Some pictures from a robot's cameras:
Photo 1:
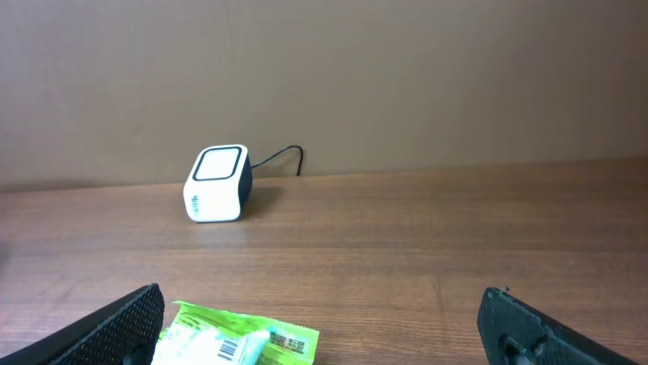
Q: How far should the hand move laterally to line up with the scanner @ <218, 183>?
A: 15.9 cm left
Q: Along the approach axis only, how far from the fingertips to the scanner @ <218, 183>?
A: 38.0 cm
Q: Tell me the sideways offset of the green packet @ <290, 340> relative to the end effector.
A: 2.5 cm left
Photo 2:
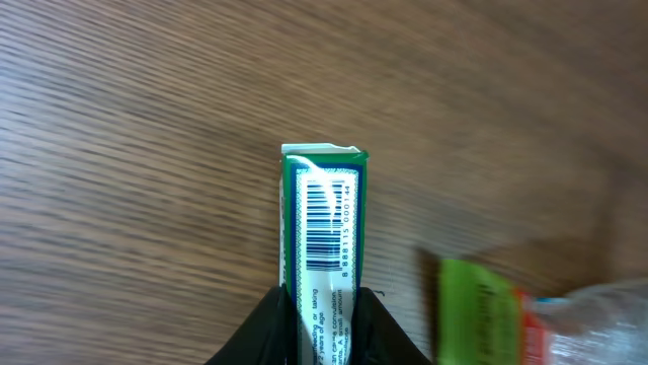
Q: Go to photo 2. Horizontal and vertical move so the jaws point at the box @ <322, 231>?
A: 0.1 cm right; 2.8 cm up
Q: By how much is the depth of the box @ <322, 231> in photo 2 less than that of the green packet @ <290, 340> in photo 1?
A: 19.2 cm
